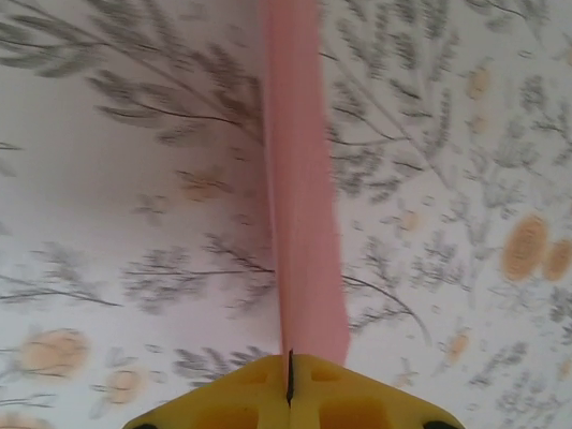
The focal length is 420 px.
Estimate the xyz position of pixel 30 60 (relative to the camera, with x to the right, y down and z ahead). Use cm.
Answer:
(-6.6, -4.0, 10.7)

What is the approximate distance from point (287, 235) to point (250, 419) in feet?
0.307

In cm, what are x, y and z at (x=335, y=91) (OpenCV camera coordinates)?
(1.8, -4.4, 15.2)

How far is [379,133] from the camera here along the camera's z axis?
6.55 inches

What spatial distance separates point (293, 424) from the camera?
0.206ft

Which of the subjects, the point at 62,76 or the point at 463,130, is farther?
the point at 463,130

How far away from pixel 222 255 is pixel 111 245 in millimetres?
38

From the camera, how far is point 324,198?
0.536 feet

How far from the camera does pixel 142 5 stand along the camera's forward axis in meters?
0.116

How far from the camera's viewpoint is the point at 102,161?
122 mm

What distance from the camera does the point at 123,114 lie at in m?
0.121

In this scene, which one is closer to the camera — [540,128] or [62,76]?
[62,76]

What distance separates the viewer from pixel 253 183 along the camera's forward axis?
147mm

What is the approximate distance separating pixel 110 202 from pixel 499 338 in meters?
0.236

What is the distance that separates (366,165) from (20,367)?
138mm

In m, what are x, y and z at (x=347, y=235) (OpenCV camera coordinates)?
(0.025, 0.009, 0.174)

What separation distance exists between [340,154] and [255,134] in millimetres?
36

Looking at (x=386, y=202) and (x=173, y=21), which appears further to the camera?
(x=386, y=202)

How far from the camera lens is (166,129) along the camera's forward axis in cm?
12.8

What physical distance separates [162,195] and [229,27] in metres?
0.056

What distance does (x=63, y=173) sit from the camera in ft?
0.388

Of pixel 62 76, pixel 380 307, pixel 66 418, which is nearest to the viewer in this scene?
pixel 62 76

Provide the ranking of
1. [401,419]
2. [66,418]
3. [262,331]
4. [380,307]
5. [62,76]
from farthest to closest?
1. [380,307]
2. [262,331]
3. [66,418]
4. [62,76]
5. [401,419]
